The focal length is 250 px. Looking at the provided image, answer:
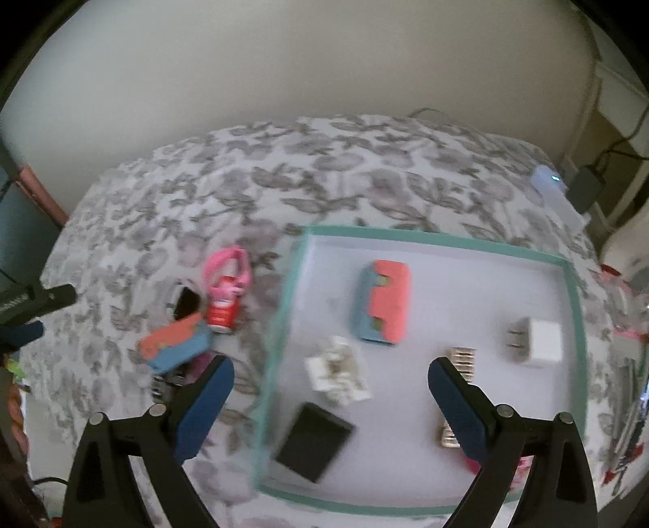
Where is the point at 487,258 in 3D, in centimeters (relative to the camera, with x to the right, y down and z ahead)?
(16.0, -2.8, 21.5)

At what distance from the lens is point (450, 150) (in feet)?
1.01

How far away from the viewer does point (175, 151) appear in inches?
16.91

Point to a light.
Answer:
(548, 180)

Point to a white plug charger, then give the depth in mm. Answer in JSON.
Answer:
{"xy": [540, 341], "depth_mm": 154}

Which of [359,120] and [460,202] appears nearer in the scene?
[460,202]

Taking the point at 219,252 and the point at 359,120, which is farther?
the point at 359,120

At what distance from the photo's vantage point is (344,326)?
0.699 feet

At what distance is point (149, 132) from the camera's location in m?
0.44

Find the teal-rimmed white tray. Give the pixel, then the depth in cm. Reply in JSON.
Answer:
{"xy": [426, 237], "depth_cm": 21.6}

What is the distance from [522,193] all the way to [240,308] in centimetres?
39.8

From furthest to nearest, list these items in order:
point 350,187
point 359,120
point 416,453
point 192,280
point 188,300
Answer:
point 359,120 > point 350,187 > point 192,280 > point 188,300 > point 416,453

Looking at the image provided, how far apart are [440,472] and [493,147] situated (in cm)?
46.7

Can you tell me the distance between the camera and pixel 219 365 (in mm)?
91

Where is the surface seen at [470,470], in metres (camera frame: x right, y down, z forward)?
(0.118, 0.153, 0.139)

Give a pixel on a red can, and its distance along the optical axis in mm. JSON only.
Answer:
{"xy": [223, 312], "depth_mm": 217}

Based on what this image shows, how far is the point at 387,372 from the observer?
19.1cm

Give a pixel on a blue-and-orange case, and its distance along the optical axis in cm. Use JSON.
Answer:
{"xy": [385, 302], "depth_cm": 19.6}

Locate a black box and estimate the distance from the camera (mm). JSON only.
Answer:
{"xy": [314, 441], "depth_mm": 149}

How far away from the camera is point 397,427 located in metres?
0.17

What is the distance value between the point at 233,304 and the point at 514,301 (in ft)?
0.91

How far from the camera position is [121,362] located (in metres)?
0.22

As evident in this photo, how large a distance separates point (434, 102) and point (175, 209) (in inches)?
19.34
